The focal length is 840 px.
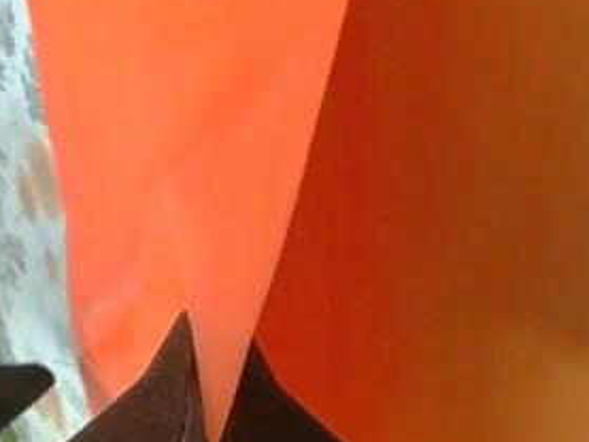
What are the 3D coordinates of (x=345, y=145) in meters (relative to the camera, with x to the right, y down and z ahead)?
(0.009, -0.014, 0.159)

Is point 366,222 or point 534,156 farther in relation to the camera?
point 366,222

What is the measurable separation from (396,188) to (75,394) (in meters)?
0.318

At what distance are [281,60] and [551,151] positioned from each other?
0.066 metres

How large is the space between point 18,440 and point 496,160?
0.569m

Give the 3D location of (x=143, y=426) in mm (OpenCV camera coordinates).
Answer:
(-17, 23, 91)

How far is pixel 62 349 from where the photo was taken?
1.401ft

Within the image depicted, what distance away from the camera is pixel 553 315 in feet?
0.436

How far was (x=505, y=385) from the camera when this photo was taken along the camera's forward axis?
14.6cm

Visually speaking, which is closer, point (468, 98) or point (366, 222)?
point (468, 98)

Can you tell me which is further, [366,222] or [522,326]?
[366,222]

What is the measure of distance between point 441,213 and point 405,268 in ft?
0.051

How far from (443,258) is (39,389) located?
0.290 meters

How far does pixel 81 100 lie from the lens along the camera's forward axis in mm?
287

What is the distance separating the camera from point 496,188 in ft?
0.441

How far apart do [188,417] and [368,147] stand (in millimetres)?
75

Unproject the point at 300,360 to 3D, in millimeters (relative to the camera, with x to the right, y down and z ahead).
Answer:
(1, 29, 174)

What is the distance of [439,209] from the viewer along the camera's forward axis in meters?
0.145

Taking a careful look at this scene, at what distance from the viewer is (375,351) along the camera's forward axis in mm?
168

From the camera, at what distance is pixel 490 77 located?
0.129 m

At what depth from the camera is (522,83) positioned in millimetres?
125
